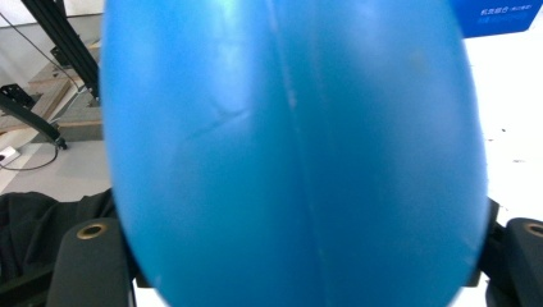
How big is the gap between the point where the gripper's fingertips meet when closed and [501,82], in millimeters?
260

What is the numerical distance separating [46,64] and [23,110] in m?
1.077

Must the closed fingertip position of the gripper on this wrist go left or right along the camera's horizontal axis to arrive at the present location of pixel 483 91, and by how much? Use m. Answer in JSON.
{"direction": "right", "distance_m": 0.184}

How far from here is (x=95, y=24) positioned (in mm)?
2464

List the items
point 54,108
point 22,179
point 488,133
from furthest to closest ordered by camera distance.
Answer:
point 54,108, point 22,179, point 488,133

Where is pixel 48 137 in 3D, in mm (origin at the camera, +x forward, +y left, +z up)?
(1271, 1027, 72)

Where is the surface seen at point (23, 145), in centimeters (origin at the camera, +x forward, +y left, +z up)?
(141.9, 127.0, 4.1)

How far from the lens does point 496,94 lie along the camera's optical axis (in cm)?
24.7

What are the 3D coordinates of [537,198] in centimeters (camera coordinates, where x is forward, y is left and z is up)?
(17.8, -17.1, -2.9)

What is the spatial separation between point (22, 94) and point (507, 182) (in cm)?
215.9

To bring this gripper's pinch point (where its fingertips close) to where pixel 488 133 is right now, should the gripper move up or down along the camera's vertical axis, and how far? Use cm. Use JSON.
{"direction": "up", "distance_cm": 2.2}

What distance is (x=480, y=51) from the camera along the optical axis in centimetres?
29.2

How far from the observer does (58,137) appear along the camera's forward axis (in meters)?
1.310

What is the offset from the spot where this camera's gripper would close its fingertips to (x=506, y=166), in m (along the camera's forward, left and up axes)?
(0.084, -0.159, -0.003)

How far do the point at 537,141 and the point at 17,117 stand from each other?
160.1 cm

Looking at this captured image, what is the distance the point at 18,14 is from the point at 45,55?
73.3cm

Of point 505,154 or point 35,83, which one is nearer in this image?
point 505,154

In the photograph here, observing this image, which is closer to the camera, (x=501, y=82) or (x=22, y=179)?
(x=501, y=82)

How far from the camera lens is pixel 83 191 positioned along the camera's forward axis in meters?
1.150

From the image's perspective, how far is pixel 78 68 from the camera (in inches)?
54.91

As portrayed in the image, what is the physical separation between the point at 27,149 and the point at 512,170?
1840mm

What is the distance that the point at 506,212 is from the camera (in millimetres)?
174

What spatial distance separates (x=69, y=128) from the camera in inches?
56.84

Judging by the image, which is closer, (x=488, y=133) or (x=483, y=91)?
(x=488, y=133)

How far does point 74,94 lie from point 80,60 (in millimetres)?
415

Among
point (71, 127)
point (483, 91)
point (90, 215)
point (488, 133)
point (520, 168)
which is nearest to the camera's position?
point (520, 168)

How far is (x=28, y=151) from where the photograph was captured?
137.4 centimetres
